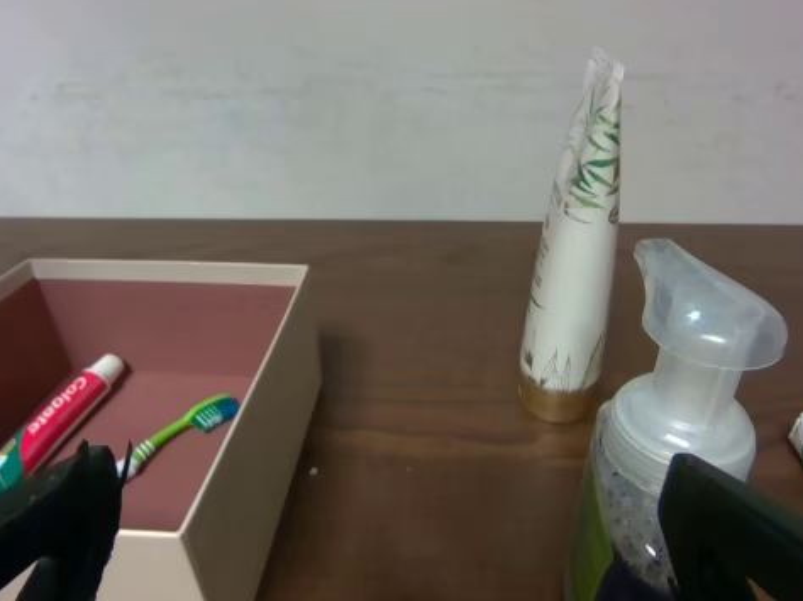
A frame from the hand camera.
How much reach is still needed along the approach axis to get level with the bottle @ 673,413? Roughly 6.0 centimetres.
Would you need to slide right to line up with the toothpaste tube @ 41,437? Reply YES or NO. NO
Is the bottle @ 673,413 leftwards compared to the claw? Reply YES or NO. NO
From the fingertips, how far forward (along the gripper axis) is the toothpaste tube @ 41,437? 18.0 centimetres.
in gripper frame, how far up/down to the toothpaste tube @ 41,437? Down 13.6 centimetres.
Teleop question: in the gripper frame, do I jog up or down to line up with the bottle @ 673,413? Down.
